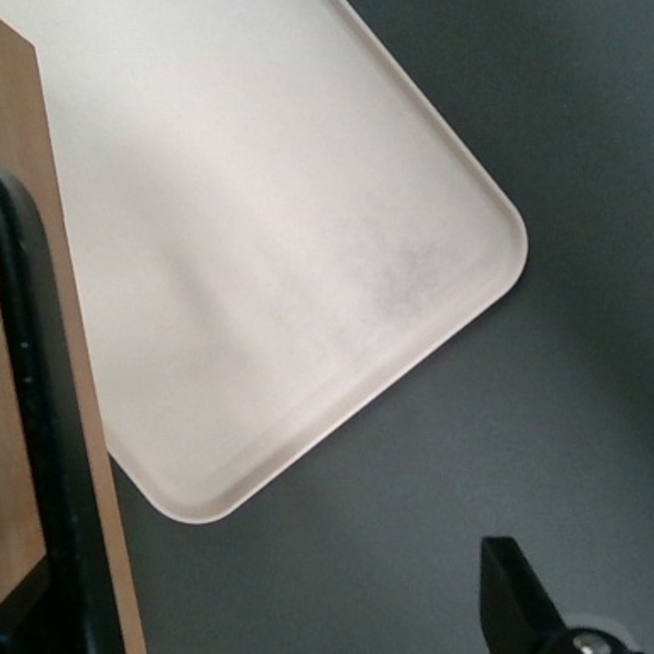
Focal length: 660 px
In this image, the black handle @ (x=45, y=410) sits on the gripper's left.
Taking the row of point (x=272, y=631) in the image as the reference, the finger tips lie above it.
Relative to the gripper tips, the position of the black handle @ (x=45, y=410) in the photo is higher.
